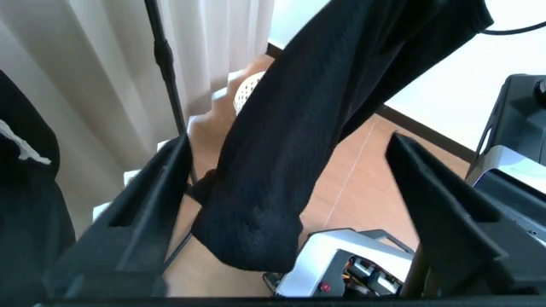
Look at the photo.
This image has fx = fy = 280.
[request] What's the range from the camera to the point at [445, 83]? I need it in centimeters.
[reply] It's roughly 130.2 centimeters from the lens.
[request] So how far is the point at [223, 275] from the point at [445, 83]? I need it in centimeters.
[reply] It comes to 132.0 centimeters.
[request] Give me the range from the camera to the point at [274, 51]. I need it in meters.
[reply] Roughly 1.725 meters from the viewpoint.
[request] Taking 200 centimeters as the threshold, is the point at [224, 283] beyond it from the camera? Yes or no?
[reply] no
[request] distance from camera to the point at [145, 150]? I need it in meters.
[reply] Roughly 1.134 meters from the viewpoint.
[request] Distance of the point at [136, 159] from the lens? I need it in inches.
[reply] I'd estimate 46.2 inches.
